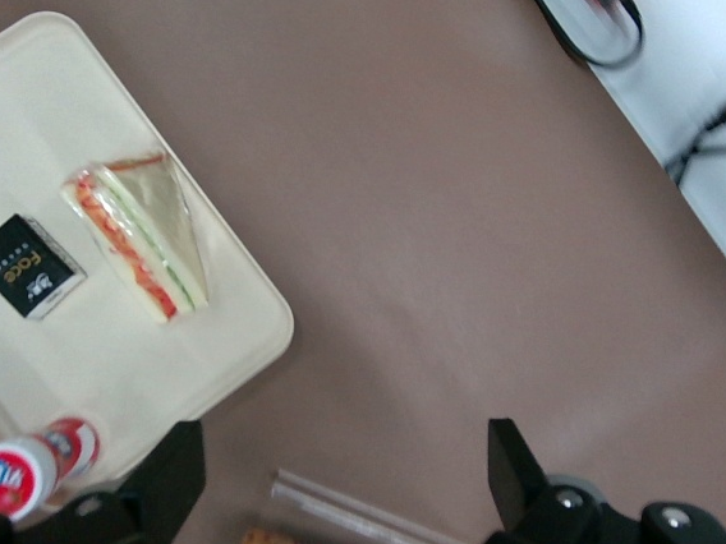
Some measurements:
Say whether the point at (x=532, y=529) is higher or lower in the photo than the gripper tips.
lower
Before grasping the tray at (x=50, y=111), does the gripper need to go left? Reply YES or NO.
YES
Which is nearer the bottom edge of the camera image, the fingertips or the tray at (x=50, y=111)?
the fingertips
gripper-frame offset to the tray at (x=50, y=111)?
29.0 cm left, 14.6 cm up, 30.5 cm forward
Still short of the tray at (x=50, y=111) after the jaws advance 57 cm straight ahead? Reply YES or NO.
NO
